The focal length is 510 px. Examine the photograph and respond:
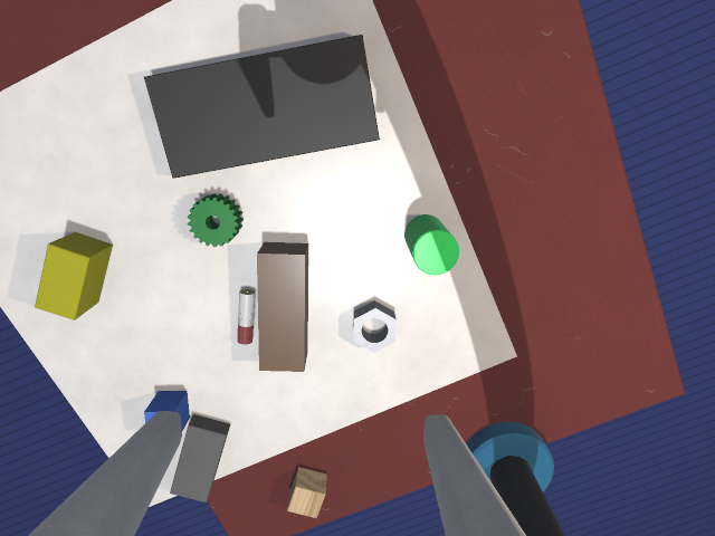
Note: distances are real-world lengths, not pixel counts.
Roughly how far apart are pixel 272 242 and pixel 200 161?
0.093m

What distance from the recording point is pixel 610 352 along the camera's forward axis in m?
0.500

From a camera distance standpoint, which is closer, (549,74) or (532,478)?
(549,74)

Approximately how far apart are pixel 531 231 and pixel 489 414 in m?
0.192

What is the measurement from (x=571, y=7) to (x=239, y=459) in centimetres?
51.7

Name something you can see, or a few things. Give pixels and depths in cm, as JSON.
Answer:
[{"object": "block", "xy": [283, 306], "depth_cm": 43.6}, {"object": "cylinder", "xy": [431, 245], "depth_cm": 39.5}, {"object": "box", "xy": [265, 106], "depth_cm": 40.5}, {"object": "battery", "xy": [246, 316], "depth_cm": 46.6}, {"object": "gear", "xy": [209, 226], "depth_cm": 43.7}, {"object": "nut", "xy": [379, 337], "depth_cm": 47.7}]

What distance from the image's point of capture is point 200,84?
1.309ft

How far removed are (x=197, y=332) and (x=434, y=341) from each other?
0.744ft

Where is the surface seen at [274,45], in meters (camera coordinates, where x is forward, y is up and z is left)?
(0.413, 0.181, 0.068)

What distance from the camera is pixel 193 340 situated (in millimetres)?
487

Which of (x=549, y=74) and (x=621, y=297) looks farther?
(x=621, y=297)

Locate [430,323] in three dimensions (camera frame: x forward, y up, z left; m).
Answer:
(0.486, -0.053, -0.070)

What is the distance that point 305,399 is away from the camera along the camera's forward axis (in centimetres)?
50.7

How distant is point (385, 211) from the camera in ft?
1.488

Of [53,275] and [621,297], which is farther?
[621,297]

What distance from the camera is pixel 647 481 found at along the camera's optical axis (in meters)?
1.303

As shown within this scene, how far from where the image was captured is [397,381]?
19.81 inches

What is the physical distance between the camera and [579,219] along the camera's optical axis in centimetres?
46.1
